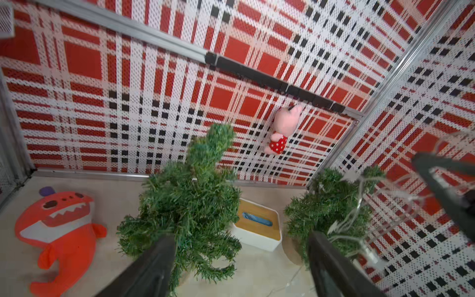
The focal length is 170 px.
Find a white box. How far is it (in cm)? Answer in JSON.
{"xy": [256, 229], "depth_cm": 55.7}
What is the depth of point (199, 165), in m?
0.235
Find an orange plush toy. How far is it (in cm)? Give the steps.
Location: (61, 231)
Edge pixels: (50, 193), (74, 284)
Span in the image = sqrt((74 - 50)**2 + (284 - 193)**2) = 94 px
Actual span ~ 19.8 cm
Distance = focal length * actual span / span in the image = 170 * 19.8 / 94 = 35.8 cm
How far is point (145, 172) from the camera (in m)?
0.673
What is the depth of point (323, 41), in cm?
55.0
